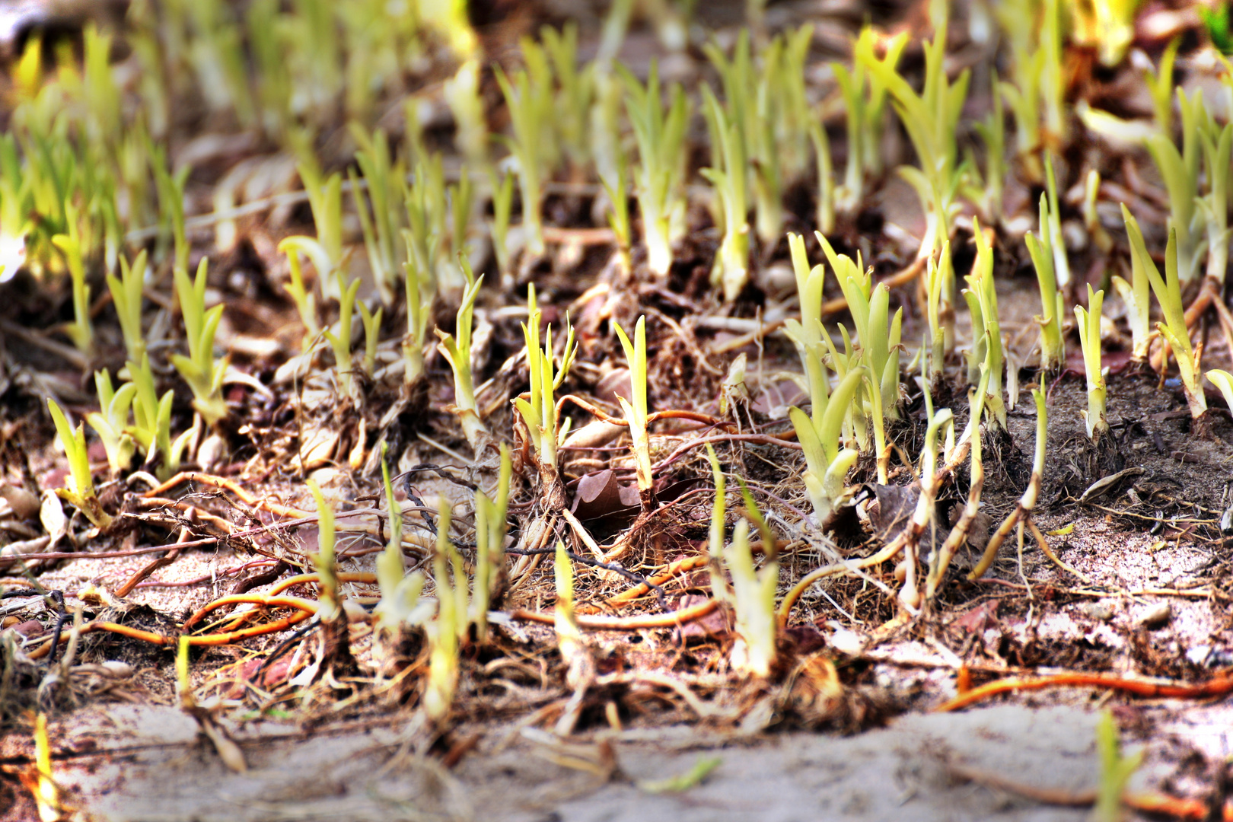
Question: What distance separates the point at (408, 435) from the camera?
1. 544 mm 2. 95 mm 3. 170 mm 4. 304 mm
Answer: 1

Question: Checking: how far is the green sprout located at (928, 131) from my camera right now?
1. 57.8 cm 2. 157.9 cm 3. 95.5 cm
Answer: 1

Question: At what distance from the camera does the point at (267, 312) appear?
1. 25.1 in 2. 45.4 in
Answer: 1

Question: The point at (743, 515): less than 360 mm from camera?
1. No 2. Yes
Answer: 1

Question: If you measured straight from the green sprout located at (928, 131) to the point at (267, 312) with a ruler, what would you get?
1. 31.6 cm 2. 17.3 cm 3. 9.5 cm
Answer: 1

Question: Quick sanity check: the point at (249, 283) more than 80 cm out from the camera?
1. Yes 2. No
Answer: 2

